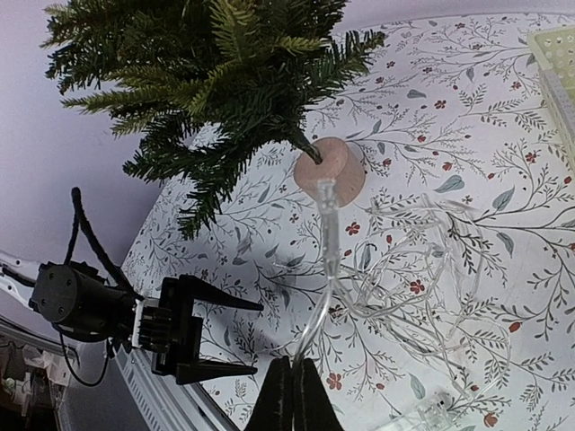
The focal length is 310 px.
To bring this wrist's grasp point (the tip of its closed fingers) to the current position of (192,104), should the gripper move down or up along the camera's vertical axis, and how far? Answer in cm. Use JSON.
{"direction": "up", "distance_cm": 11.2}

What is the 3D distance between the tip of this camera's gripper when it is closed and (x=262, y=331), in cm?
27.6

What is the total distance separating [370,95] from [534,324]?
0.377m

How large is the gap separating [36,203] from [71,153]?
0.154 m

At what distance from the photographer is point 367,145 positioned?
15.44 inches

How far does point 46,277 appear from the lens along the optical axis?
0.745 ft

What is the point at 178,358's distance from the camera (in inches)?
10.90

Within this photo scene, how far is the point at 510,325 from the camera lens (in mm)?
198

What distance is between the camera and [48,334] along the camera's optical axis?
0.617m

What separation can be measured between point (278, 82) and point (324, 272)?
215 millimetres

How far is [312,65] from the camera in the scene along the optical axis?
0.204 metres

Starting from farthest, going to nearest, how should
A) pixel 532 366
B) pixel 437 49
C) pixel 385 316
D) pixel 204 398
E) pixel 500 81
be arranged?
pixel 437 49 > pixel 204 398 > pixel 500 81 > pixel 385 316 > pixel 532 366

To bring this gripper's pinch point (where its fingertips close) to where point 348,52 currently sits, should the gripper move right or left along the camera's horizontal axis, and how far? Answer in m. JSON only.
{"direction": "right", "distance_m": 0.041}

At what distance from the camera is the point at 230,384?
0.340 m

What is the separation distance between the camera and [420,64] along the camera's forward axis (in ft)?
1.316

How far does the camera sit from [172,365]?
0.266 m

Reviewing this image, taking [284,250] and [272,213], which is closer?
[284,250]

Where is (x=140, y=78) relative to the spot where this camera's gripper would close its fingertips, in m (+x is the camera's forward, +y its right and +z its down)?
(0.058, -0.087, -0.131)

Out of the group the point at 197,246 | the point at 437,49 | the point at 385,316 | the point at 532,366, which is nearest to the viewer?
the point at 532,366

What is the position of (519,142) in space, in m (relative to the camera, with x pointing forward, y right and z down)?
(0.259, 0.248, -0.077)

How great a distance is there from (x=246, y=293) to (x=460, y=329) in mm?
269

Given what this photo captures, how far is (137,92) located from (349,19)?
0.595 m

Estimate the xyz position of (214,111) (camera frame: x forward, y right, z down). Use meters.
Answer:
(0.176, -0.046, -0.062)

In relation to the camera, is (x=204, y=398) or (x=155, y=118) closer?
(x=155, y=118)

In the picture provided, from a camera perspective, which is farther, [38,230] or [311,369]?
[38,230]

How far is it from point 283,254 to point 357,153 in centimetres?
16.6

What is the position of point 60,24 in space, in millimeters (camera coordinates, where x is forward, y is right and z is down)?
(170, -189, -157)
